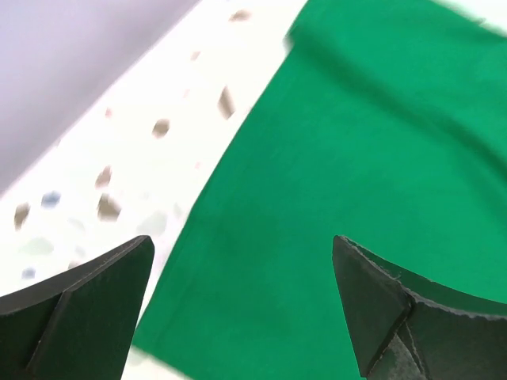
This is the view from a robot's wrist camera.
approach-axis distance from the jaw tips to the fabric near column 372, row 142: 5.3 in
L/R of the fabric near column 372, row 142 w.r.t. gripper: Right
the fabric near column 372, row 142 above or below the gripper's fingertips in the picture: Above
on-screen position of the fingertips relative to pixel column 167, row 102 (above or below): Below
